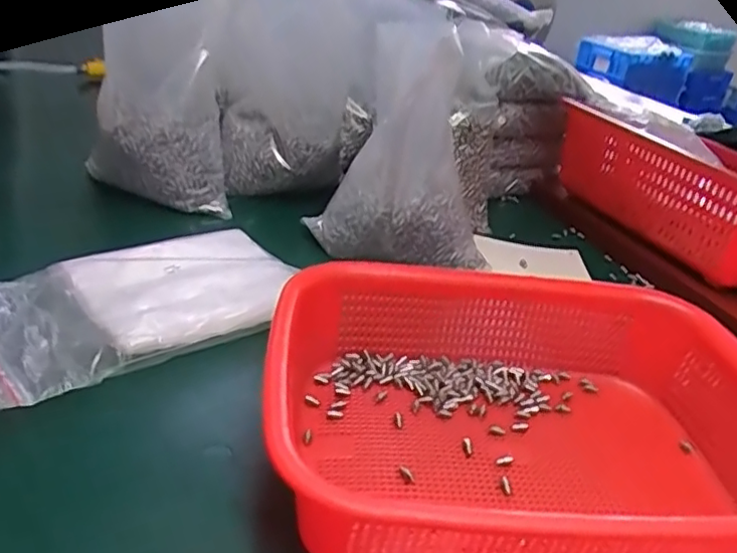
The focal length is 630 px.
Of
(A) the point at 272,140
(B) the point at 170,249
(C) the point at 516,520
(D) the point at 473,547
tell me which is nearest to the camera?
(C) the point at 516,520

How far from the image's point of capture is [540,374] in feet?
1.44

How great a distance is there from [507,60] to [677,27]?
2255 mm

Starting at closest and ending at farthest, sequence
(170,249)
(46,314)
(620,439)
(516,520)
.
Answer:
(516,520)
(620,439)
(46,314)
(170,249)

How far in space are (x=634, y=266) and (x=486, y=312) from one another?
0.26 meters

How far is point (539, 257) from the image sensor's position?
2.042ft

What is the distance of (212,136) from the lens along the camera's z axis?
58.9cm

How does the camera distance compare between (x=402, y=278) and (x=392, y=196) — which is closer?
(x=402, y=278)

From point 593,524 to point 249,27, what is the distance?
19.20 inches

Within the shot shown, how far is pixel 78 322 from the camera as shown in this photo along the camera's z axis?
1.427 ft

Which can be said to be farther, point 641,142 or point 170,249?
point 641,142

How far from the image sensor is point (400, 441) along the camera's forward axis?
0.36 meters

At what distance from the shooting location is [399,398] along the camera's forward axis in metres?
0.40

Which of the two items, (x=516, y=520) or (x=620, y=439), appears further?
(x=620, y=439)

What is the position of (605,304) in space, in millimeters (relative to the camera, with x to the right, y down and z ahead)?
(159, 19, 419)

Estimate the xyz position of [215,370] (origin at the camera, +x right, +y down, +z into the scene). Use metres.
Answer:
(-0.106, 0.065, 0.435)

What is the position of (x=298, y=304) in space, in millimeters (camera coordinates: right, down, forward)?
(-42, 17, 378)

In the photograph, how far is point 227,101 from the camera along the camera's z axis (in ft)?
2.10

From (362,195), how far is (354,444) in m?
0.21

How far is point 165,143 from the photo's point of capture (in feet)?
1.89

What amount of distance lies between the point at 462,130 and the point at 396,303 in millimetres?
237

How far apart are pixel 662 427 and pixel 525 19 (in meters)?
0.52

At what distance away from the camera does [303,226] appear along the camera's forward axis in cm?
57.7
